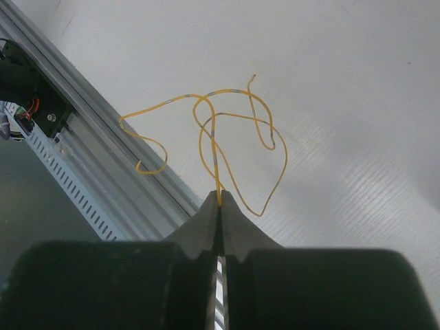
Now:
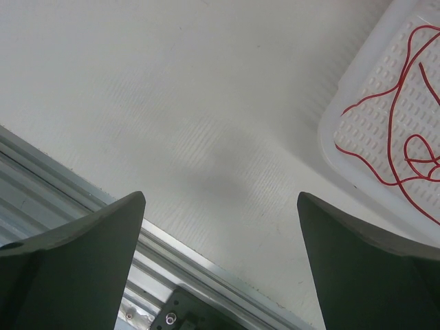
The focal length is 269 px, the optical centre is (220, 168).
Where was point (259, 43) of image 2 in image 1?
[410, 58]
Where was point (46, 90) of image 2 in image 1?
[169, 99]
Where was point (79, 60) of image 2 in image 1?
[201, 72]
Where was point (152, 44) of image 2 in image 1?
[274, 57]
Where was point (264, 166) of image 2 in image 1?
[388, 213]
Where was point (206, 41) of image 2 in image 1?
[338, 55]
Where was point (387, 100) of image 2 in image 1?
out of view
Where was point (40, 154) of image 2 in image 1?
[156, 157]
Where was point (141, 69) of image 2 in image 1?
[259, 83]
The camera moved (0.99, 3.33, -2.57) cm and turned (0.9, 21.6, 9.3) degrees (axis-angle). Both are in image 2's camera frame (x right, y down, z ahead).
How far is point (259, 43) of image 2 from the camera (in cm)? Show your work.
In image 1: (410, 58)
Lens distortion: small
With the camera's turn undone = (410, 58) rotated by (-0.9, -21.6, -9.3) degrees = (269, 62)
Parallax in y = 62 - 43 = 19 px
Pixels from centre = 62 - 168 = -106 px
Depth = (focal length * move down - pixels from centre * move ahead) / parallax = (269 * 3.33 - (-106) * (-2.57)) / 19 = (895.77 - 272.42) / 19 = 623.35 / 19 = 32.8 cm
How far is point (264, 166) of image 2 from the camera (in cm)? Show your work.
In image 1: (388, 213)
Lens distortion: small
With the camera's turn undone = (388, 213) rotated by (-0.9, -21.6, -9.3) degrees = (274, 194)
Parallax in y = 194 - 166 = 28 px
Pixels from centre = 194 - 168 = 26 px
Depth = (focal length * move down - pixels from centre * move ahead) / parallax = (269 * 3.33 - 26 * (-2.57)) / 28 = (895.77 - (-66.82)) / 28 = 962.59 / 28 = 34.4 cm
